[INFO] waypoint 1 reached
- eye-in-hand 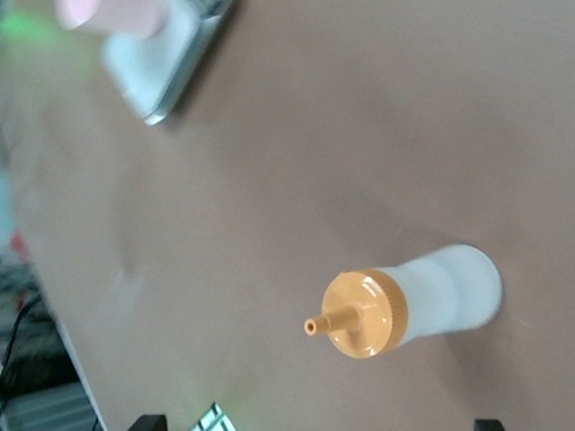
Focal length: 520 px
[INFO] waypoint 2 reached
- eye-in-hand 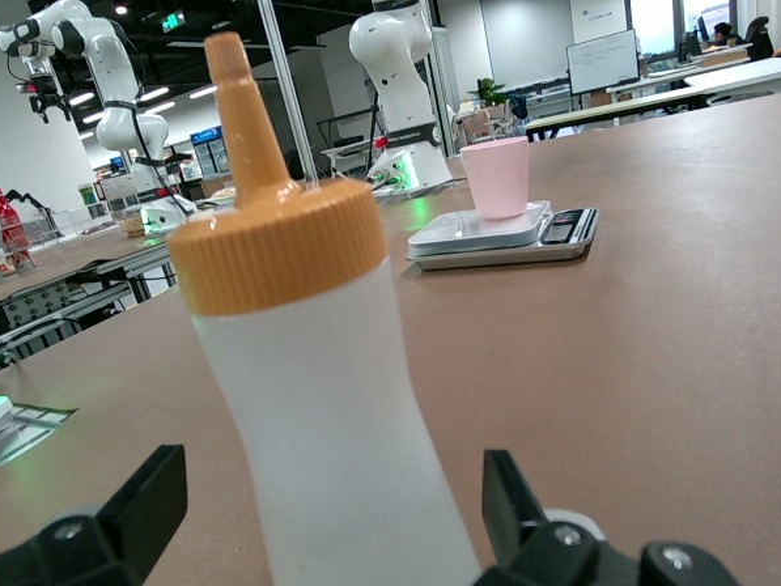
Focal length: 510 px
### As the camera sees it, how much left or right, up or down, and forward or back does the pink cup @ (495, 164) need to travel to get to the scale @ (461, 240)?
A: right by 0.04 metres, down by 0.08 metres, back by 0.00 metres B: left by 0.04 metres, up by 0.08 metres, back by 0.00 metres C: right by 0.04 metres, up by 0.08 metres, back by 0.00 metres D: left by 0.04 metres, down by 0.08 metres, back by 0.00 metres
D

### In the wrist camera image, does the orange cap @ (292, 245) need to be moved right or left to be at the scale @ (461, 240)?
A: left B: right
B

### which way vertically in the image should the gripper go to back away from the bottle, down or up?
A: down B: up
A

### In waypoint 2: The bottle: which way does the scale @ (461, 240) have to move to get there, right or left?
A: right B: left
B

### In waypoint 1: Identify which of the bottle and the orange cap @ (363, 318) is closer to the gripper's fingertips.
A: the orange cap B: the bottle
A

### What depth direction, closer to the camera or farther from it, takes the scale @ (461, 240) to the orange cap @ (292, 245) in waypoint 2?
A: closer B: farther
A

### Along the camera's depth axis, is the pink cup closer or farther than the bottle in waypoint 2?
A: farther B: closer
A

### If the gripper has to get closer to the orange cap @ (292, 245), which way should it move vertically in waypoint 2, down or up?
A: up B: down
A

